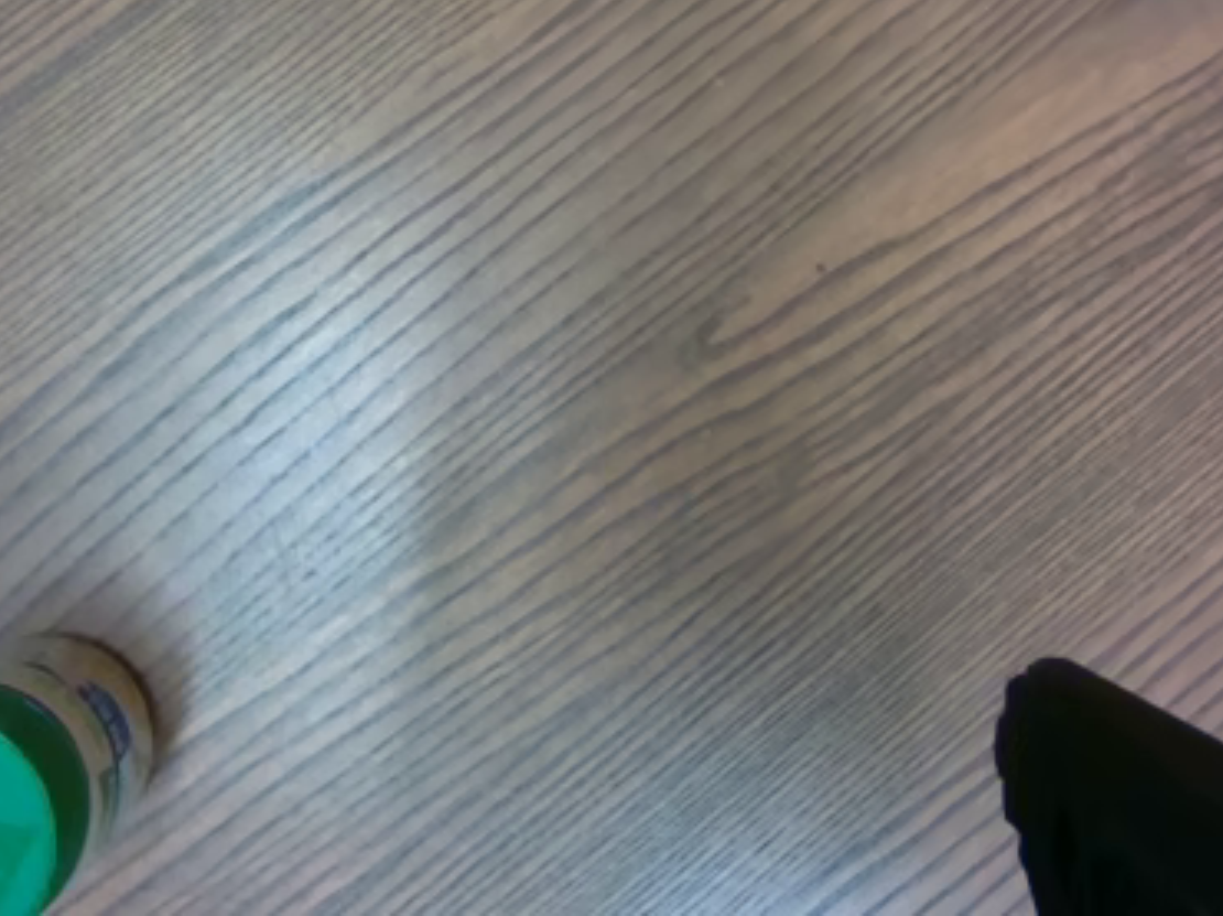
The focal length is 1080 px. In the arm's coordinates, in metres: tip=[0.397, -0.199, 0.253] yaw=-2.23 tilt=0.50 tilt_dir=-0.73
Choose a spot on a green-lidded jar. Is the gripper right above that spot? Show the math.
Green-lidded jar: pixel (41, 729)
Where the gripper would land: (462, 479)
Offset right in the image: about -0.109 m
Offset up in the image: about -0.058 m
Image right, in the arm's axes = (cos(yaw), sin(yaw)) = (cos(-2.23), sin(-2.23)) = (-0.612, -0.790)
Image up, in the arm's axes = (-sin(yaw), cos(yaw)) = (0.790, -0.612)
Move = offset right * image right + offset up * image up = -0.109 * (-0.612, -0.790) + (-0.058) * (0.790, -0.612) = (0.021, 0.122) m
Target = tip + move = (0.397, -0.199) + (0.021, 0.122) = (0.418, -0.077) m
Distance to move = sqrt(0.021^2 + 0.122^2) = 0.124 m
Lined up (within 0.02 m)? 0.124 >= 0.02, so no
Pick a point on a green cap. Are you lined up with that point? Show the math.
Green cap: pixel (4, 788)
Where the gripper would land: (462, 479)
Offset right in the image: about -0.114 m
Offset up in the image: about -0.070 m
Image right, in the arm's axes = (cos(yaw), sin(yaw)) = (cos(-2.23), sin(-2.23)) = (-0.612, -0.790)
Image up, in the arm's axes = (-sin(yaw), cos(yaw)) = (0.790, -0.612)
Move = offset right * image right + offset up * image up = -0.114 * (-0.612, -0.790) + (-0.070) * (0.790, -0.612) = (0.014, 0.133) m
Target = tip + move = (0.397, -0.199) + (0.014, 0.133) = (0.411, -0.066) m
Distance to move = sqrt(0.014^2 + 0.133^2) = 0.134 m
Lined up (within 0.02 m)? 0.134 >= 0.02, so no
